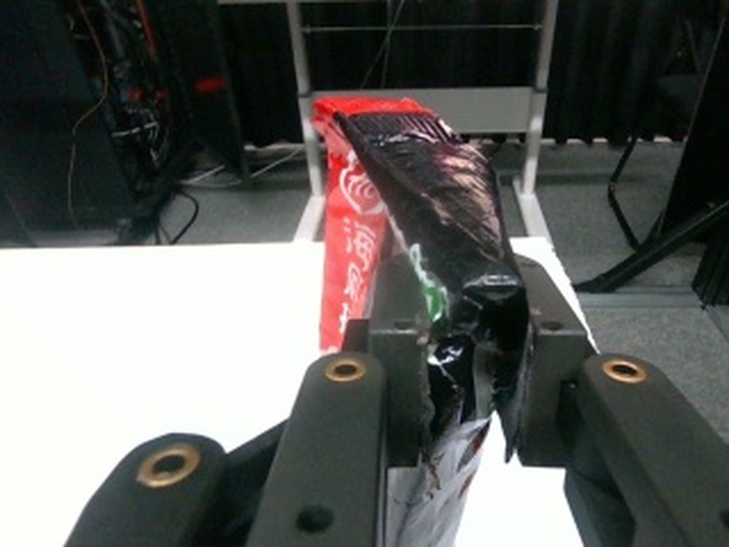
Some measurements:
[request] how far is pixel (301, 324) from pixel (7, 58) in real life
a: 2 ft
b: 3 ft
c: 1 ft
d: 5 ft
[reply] d
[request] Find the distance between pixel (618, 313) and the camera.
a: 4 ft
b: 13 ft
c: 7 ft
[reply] a
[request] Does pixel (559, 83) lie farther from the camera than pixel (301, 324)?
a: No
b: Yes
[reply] b
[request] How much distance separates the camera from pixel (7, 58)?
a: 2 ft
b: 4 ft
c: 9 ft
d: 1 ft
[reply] b
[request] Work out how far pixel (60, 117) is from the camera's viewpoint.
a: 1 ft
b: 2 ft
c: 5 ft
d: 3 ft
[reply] c
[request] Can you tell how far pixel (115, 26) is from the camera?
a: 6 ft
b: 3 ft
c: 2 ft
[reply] a
